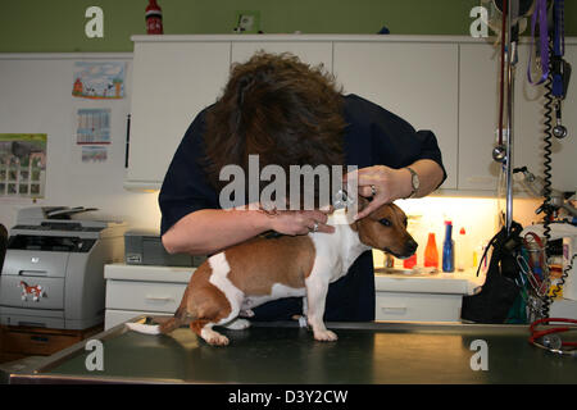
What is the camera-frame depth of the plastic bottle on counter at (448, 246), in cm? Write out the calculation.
Edges: (448, 220), (448, 272)
Physical size parallel to the image plane ~ 30.5 cm
Apparent size = 272 - 220 = 52 px
Focal length ~ 430 px
Distance from the camera = focal length * physical size / apparent size = 430 * 30.5 / 52 = 252.2 cm
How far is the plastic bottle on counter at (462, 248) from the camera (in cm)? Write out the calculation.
Edges: (462, 226), (462, 271)
Physical size parallel to the image plane ~ 27.6 cm
Apparent size = 271 - 226 = 45 px
Distance from the camera = focal length * physical size / apparent size = 430 * 27.6 / 45 = 263.7 cm
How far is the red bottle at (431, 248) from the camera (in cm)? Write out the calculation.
Edges: (431, 232), (431, 268)
Physical size parallel to the image plane ~ 21.4 cm
Apparent size = 268 - 232 = 36 px
Distance from the camera = focal length * physical size / apparent size = 430 * 21.4 / 36 = 255.6 cm
